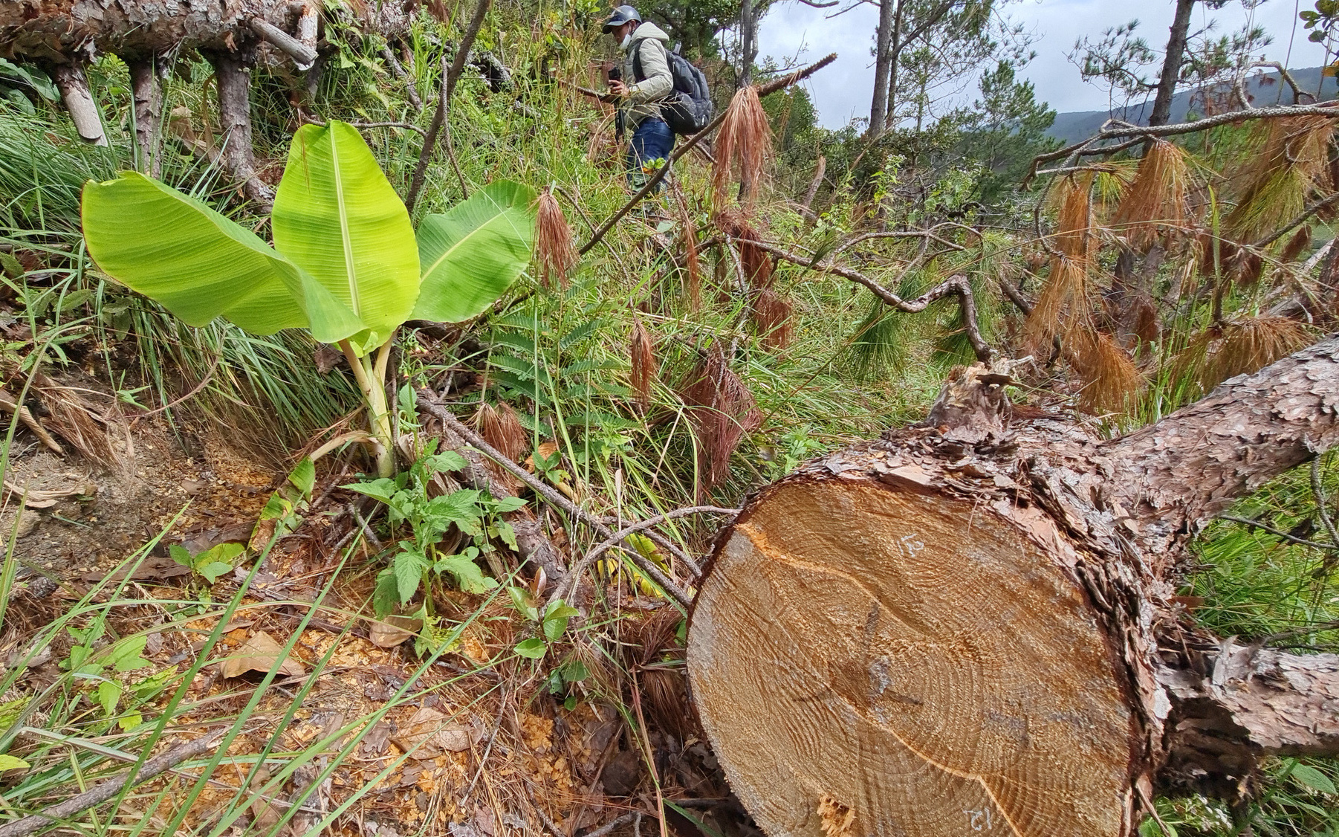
Query: How far is the green banana leaf located at (198,260) from where the picture was taken? Give it in mm. A rough figure will do.
Result: Maybe 1098 mm.
Query: Tell me the distance between the green banana leaf located at (198,260) and the banana plant located at (316,255). Give it in mm. A rough figure will do.
Result: roughly 221 mm
Query: teleop here, will the green banana leaf located at (198,260) fit between the pads at 270 mm open? Return a boolean.
Result: True
Query: Would you mind estimating how wide the banana plant is? Give it in mm. A rough figure will do.
Result: It's about 786 mm across.
